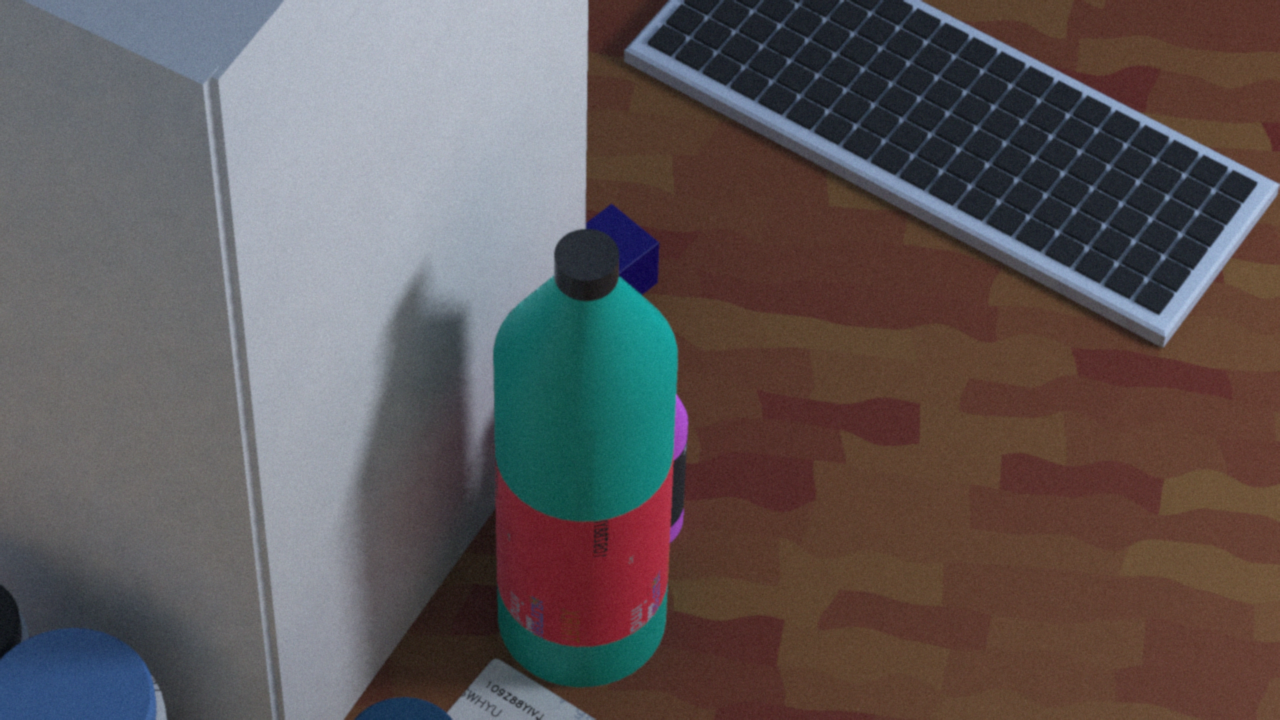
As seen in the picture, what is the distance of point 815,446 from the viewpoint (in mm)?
2144

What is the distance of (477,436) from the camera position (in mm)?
2038

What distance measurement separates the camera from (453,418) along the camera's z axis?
6.534ft

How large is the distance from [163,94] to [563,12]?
0.346 meters

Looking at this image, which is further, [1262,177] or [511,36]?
[1262,177]

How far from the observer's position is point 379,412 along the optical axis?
6.201ft

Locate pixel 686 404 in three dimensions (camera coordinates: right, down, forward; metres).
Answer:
(0.025, 0.024, 2.159)

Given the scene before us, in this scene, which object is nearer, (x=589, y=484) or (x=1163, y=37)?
(x=589, y=484)

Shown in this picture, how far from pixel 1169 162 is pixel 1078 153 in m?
0.051

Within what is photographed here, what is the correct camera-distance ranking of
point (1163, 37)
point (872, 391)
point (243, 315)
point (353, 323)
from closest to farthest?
point (243, 315), point (353, 323), point (872, 391), point (1163, 37)

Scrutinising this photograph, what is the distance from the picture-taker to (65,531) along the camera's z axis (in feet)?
6.291

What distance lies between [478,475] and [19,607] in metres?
0.245

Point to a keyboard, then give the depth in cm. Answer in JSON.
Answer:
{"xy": [972, 143], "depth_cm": 224.7}

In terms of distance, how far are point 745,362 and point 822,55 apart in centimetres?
21.2

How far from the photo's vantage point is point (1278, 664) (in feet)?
6.788

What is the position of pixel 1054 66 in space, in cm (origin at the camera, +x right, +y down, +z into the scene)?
(24.0, -17.0, 230.4)

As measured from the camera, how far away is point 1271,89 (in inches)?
90.42

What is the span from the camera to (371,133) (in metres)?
1.729
